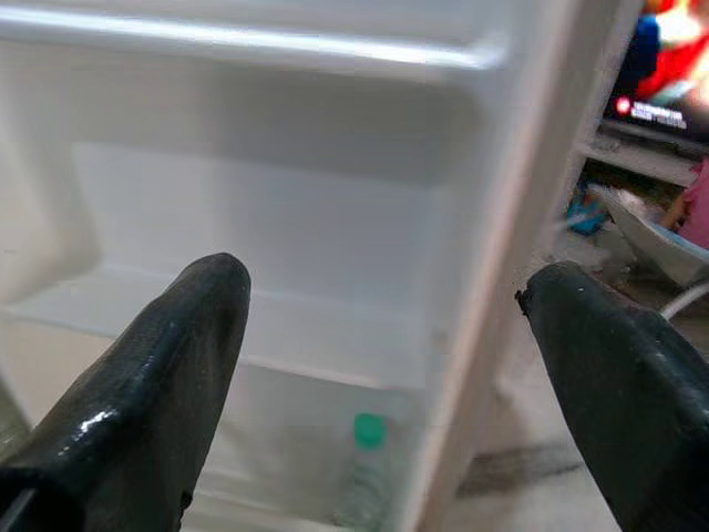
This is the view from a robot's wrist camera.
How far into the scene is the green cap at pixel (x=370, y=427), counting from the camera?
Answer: 39.7 cm
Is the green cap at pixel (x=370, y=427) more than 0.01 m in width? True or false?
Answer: True
